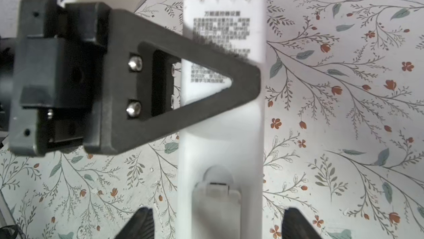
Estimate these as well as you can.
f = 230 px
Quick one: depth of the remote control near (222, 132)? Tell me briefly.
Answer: Close to 12.2 centimeters.
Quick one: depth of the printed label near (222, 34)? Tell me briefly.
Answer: Close to 12.5 centimeters.
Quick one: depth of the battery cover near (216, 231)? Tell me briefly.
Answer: Close to 11.6 centimeters.
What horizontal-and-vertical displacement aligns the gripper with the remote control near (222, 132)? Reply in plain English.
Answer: 0.4 centimeters to the right and 1.4 centimeters up to line up with the remote control near (222, 132).
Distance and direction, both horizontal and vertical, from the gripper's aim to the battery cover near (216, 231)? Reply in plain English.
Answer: Needs 0.0 centimeters to the left and 2.5 centimeters down to point at the battery cover near (216, 231).
